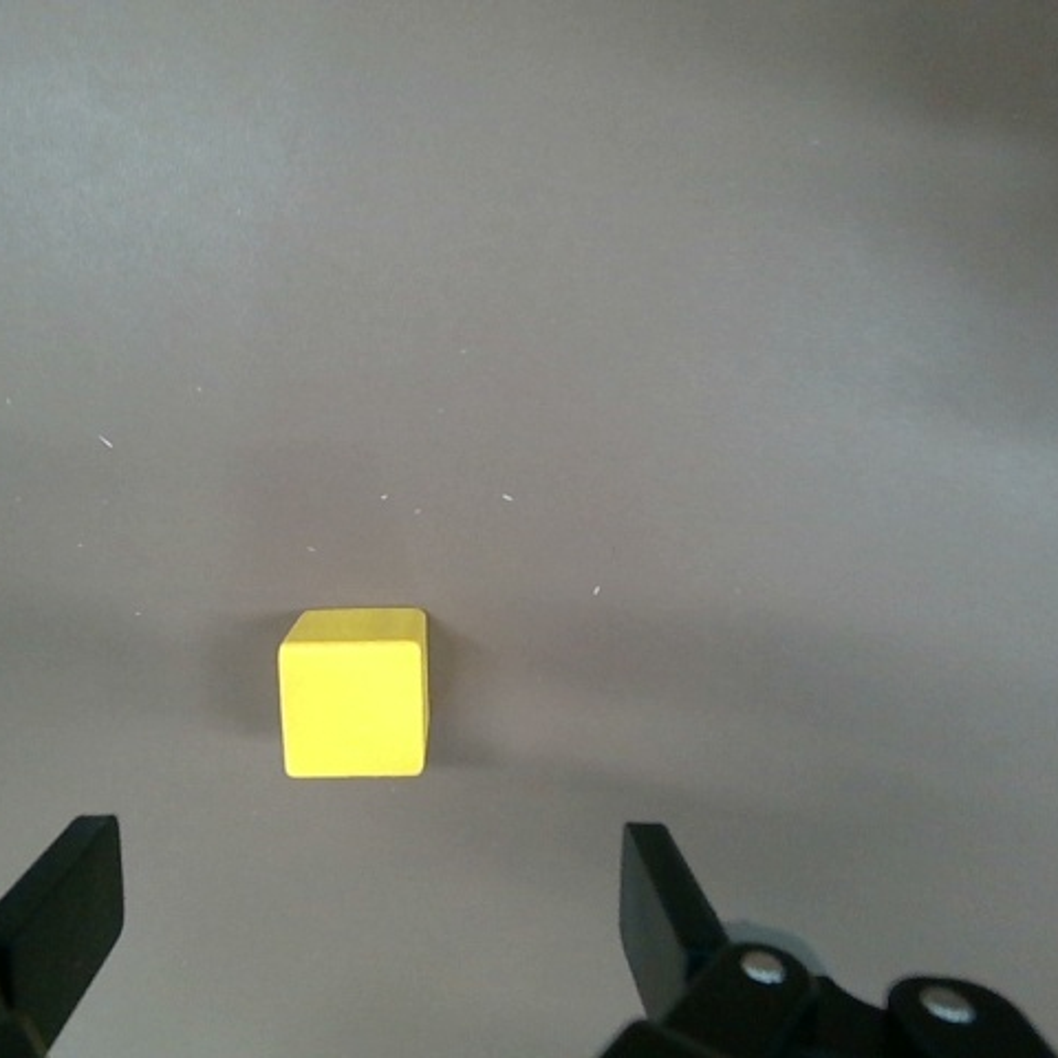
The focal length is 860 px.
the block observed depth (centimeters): 28.6
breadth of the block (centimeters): 4.9
